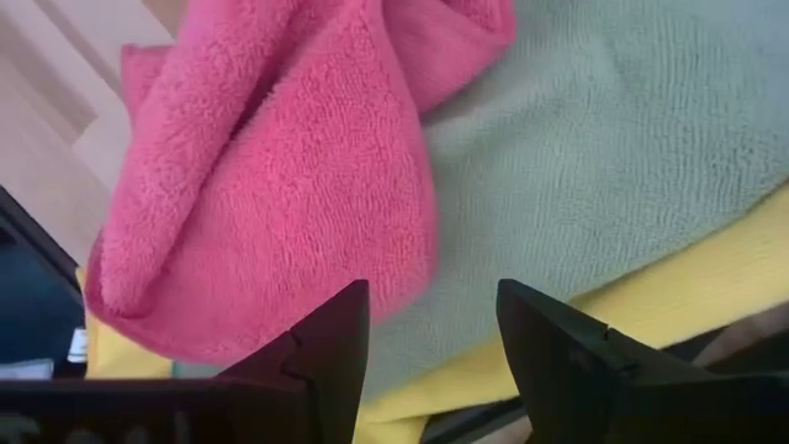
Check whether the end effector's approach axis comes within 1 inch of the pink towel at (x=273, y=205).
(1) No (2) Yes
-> 1
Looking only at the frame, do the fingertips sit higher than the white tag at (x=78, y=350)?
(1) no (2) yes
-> 2
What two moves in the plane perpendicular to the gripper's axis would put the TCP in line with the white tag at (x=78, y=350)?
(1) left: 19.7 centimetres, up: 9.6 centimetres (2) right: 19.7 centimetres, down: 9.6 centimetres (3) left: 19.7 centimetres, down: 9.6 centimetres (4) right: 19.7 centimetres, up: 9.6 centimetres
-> 3
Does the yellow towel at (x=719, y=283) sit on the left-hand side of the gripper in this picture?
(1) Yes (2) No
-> 2
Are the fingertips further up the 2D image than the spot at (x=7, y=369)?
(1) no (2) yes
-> 2
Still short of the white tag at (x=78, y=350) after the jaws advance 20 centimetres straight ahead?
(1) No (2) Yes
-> 1
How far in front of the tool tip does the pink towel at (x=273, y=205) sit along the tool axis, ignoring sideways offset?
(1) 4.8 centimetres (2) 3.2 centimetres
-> 1
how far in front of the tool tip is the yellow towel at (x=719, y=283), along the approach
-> 1.8 centimetres
